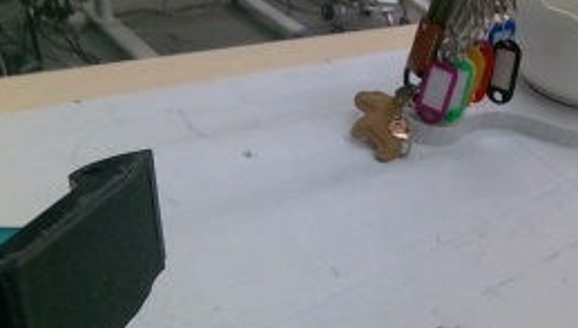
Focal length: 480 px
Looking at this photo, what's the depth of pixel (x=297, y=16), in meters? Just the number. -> 2.070
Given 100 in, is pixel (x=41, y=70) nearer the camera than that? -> yep
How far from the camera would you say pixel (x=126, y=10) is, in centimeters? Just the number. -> 193.3
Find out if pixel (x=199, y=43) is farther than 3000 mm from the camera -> nope
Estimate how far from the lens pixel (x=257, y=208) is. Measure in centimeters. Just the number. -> 27.1
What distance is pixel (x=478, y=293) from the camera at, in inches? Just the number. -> 9.4
